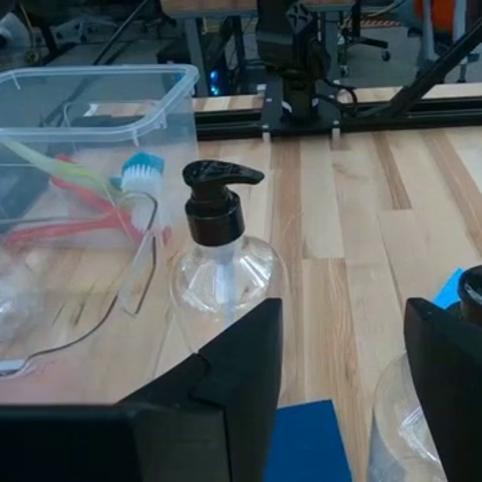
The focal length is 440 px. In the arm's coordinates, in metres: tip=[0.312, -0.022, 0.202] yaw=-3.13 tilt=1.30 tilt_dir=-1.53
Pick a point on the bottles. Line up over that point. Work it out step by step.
Bottles: at (216, 255)
Going straight down, the gripper lands: below the image
Error right in the image: about -0.071 m
Error up in the image: about 0.126 m
Image right, in the arm's axes = (cos(yaw), sin(yaw)) = (cos(-3.13), sin(-3.13)) = (-1.000, -0.012)
Image up, in the arm's axes = (-sin(yaw), cos(yaw)) = (0.012, -1.000)
Move = error right * image right + error up * image up = -0.071 * (-1.000, -0.012) + 0.126 * (0.012, -1.000) = (0.073, -0.125) m
Goal = tip + move = (0.312, -0.022) + (0.073, -0.125) = (0.385, -0.147) m
Distance to move = sqrt(0.073^2 + (-0.125)^2) = 0.145 m
Lined up to begin with (within 0.02 m)? 0.145 >= 0.02, so no
